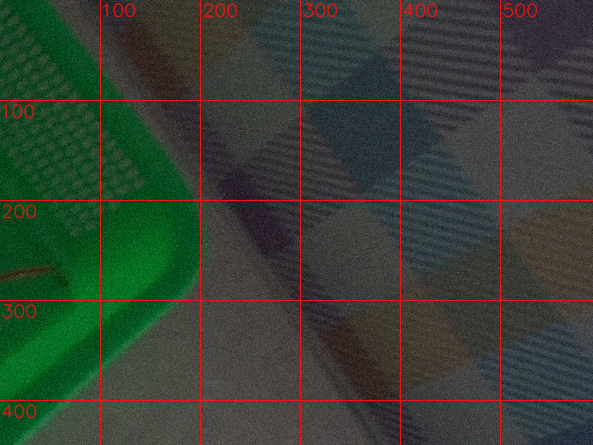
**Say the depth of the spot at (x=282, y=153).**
around 0.671 meters

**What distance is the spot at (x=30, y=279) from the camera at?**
around 0.447 meters

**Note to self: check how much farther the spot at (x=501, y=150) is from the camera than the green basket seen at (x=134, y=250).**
around 0.129 meters

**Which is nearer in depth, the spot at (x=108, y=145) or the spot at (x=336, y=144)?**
the spot at (x=108, y=145)

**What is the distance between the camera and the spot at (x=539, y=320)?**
around 0.604 meters

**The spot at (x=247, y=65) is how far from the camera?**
around 0.661 meters

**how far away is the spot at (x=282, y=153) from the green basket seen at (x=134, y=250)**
around 0.252 meters

